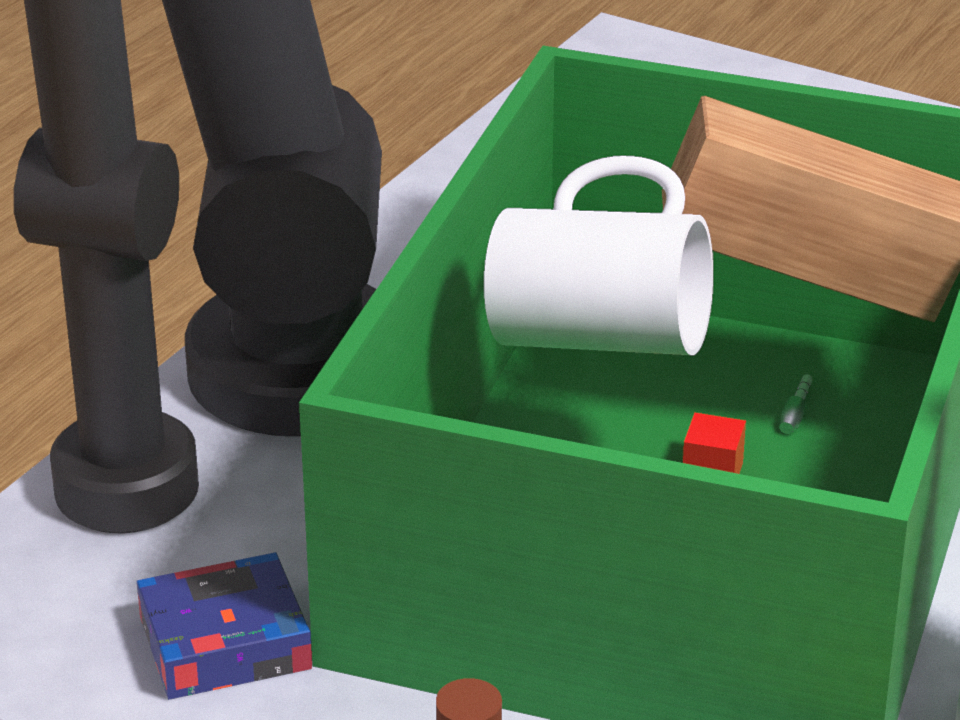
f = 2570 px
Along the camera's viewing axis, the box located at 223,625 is 134 cm out.
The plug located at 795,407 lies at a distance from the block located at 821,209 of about 17 cm.
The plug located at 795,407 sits 152 cm from the camera.
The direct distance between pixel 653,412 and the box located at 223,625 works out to 33 cm.
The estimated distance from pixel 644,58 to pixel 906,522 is 81 cm.
